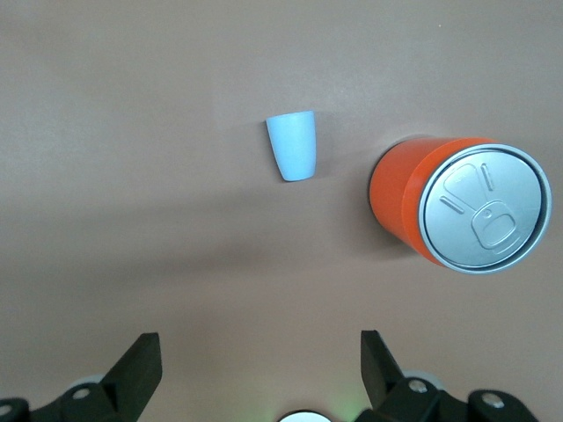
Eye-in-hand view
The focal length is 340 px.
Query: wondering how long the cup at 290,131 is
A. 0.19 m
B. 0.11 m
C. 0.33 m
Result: B
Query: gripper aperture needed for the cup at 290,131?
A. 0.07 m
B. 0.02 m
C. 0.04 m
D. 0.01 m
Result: A
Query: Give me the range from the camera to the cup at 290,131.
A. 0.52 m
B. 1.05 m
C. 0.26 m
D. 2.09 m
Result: A
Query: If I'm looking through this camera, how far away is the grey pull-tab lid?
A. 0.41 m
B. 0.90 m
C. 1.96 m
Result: A
